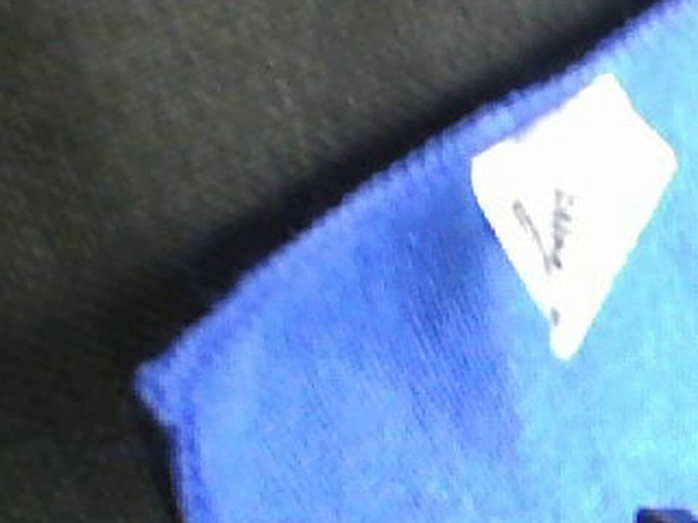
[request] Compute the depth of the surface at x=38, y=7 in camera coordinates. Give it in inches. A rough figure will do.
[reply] 5 in
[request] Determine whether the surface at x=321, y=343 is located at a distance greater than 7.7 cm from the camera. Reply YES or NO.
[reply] YES
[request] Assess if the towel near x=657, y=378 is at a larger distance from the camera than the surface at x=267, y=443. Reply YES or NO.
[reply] YES
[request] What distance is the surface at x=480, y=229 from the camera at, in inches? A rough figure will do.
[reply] 6 in
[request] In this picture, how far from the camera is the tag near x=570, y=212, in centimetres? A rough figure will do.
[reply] 15 cm
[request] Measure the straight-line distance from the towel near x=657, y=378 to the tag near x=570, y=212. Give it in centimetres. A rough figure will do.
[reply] 3 cm
